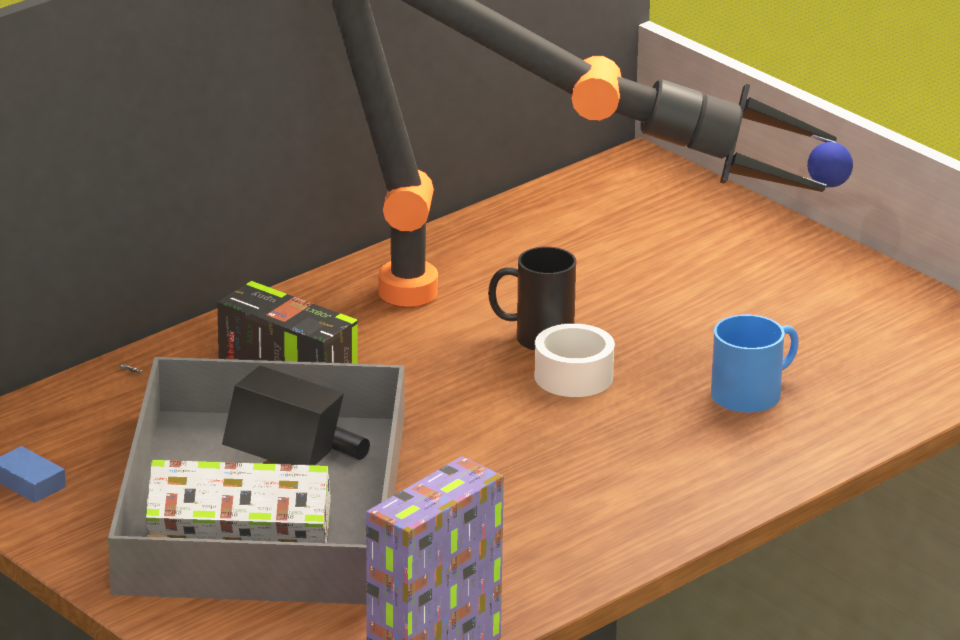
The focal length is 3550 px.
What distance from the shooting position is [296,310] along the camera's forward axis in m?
4.330

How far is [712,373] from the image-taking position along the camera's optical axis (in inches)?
170.09

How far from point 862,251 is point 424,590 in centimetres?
115.0

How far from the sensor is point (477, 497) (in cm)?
375.1

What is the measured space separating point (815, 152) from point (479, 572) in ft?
2.849

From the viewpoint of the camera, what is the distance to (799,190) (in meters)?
4.743

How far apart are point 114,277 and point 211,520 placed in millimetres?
526

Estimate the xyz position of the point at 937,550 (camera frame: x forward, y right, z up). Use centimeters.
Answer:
(477.0, 61.5, -31.0)

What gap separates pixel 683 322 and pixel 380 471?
0.526 meters

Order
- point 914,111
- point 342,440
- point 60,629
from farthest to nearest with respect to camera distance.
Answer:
point 914,111, point 60,629, point 342,440

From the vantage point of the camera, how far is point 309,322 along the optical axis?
4.304m

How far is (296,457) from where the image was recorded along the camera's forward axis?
4.074 metres

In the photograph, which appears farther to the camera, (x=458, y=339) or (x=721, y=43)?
(x=721, y=43)

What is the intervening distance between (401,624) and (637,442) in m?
0.593

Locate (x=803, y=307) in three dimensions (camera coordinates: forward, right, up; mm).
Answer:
(4533, 413, 16)

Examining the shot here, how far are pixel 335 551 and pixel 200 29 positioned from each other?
0.765m

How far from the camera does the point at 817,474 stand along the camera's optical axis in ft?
13.717

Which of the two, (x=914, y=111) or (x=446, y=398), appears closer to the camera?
(x=446, y=398)

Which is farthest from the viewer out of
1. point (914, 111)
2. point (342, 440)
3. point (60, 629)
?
point (914, 111)

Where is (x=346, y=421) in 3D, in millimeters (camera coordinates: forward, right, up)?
(4268, -160, -122)

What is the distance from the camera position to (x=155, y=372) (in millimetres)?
4226

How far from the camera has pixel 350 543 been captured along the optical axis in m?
4.034
